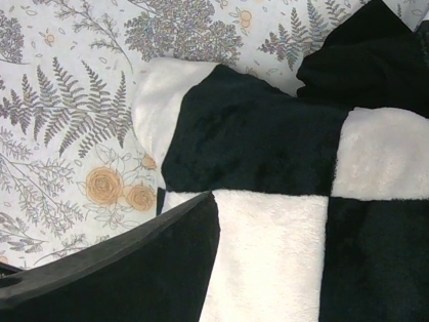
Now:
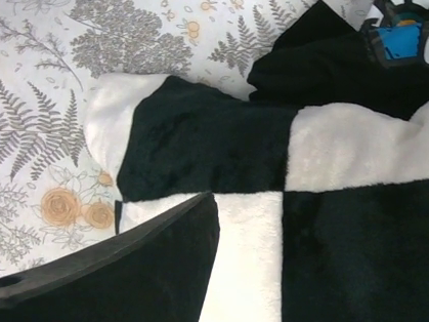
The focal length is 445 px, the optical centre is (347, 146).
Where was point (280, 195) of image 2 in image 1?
[325, 200]
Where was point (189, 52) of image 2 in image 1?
[240, 42]
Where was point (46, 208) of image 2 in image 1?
[90, 186]
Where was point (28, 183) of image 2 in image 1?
[75, 159]
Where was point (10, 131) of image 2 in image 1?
[62, 108]
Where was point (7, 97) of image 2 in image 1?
[61, 75]
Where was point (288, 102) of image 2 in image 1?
[337, 100]
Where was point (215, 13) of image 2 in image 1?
[268, 4]
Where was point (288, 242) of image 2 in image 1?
[330, 249]
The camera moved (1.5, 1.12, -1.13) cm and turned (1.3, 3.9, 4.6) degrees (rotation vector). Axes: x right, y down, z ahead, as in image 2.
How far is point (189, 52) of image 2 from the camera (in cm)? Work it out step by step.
In image 1: (240, 42)
Lens distortion: small
Without the rotation = (240, 42) rotated by (-1.3, -3.9, -4.6) degrees = (200, 61)
Disparity in x = 200 - 189 = 11 px
Pixels from centre = 200 - 347 = -147 px
Depth = (focal length · move right - pixels from centre · move ahead) / disparity = (445 · 1.5 - (-147) · (-1.13)) / 11 = (667.5 - 166.11) / 11 = 501.39 / 11 = 45.6 cm
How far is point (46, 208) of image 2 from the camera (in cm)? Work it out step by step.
In image 1: (90, 186)
Lens distortion: small
Without the rotation = (90, 186) rotated by (-1.3, -3.9, -4.6) degrees = (52, 221)
Disparity in y = 221 - 208 = 13 px
Pixels from centre = 221 - 146 = 75 px
Depth = (focal length · move down - pixels from centre · move ahead) / disparity = (445 · 1.12 - 75 · (-1.13)) / 13 = (498.4 - (-84.75)) / 13 = 583.15 / 13 = 44.9 cm
